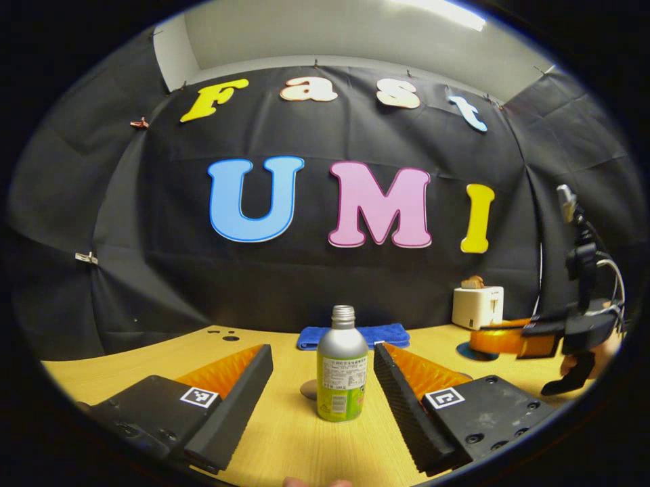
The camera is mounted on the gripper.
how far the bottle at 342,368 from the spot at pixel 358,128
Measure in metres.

0.798 metres

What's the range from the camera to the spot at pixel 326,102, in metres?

0.676 metres

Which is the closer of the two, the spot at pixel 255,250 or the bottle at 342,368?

the bottle at 342,368

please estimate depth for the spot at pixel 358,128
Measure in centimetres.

67.6 centimetres

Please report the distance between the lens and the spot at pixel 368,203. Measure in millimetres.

647 millimetres

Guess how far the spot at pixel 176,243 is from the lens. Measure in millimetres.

644 millimetres

